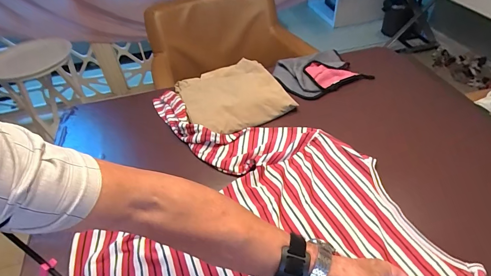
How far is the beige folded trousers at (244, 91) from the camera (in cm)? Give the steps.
Endpoints: (187, 116), (279, 82)
Physical size ≈ 24.7 cm
Apparent size = √((279 - 187)² + (116 - 82)²) = 98 px
Focal length ≈ 300 px
Distance = focal length × physical size / apparent size = 300 × 24.7 / 98 = 75.6 cm
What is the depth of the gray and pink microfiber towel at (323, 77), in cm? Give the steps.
Endpoints: (289, 92), (372, 75)
Physical size ≈ 23.6 cm
Apparent size = √((372 - 289)² + (92 - 75)²) = 85 px
Distance = focal length × physical size / apparent size = 300 × 23.6 / 85 = 83.3 cm
